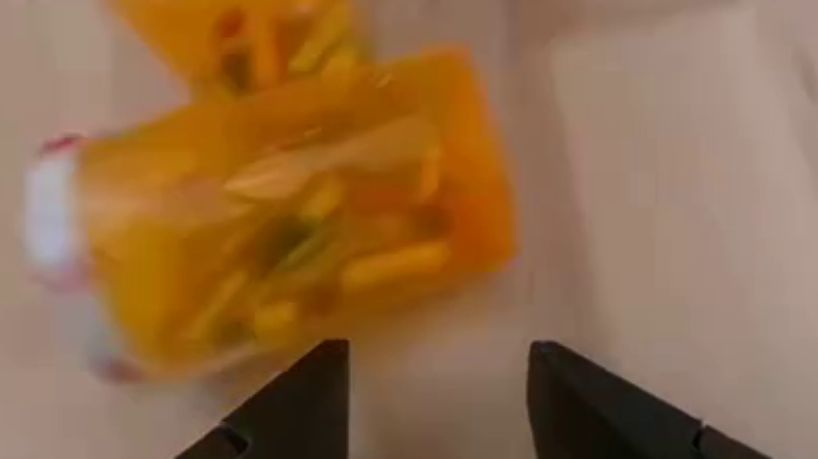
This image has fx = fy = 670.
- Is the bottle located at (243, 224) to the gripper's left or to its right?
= left
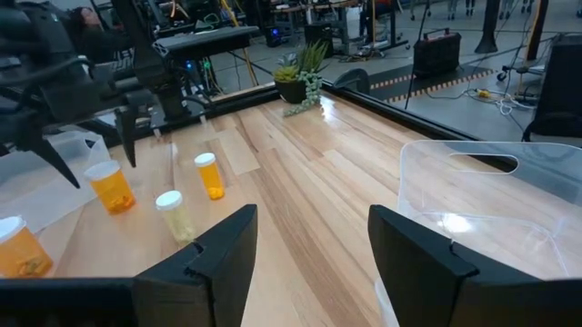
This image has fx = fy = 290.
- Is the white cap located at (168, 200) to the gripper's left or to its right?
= left
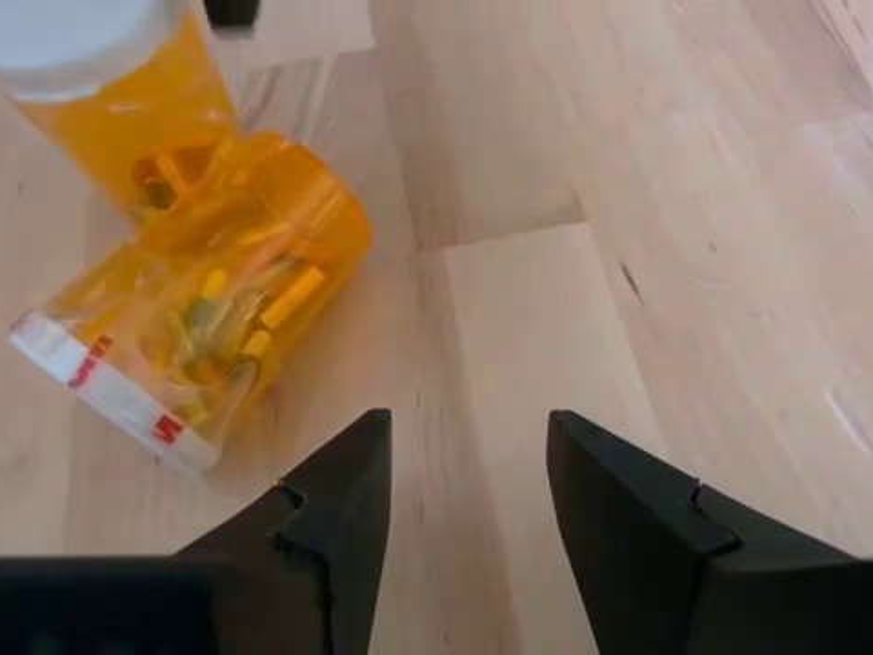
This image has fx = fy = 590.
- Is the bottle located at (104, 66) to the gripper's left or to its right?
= left
